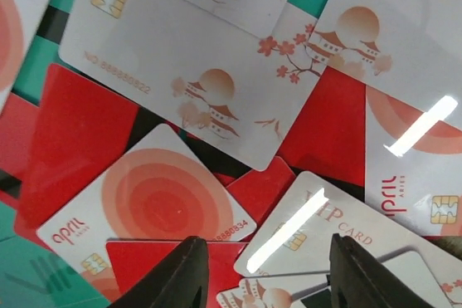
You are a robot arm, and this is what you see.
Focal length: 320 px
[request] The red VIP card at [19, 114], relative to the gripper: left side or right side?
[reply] left
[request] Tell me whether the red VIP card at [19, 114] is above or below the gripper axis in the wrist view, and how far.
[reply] up 27 mm
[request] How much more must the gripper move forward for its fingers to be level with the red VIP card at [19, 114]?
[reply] 47 mm
